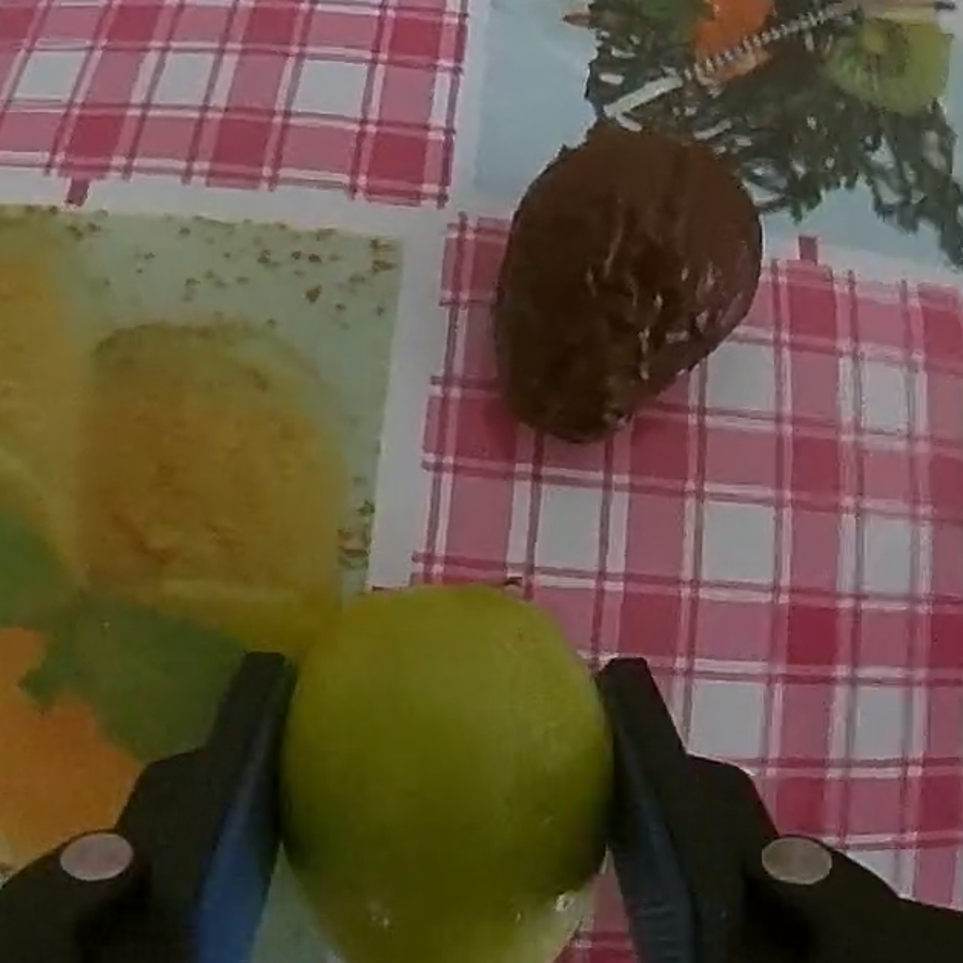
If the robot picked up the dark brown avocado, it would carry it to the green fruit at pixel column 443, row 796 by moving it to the left in the frame.
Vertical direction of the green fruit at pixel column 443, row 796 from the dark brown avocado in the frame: down
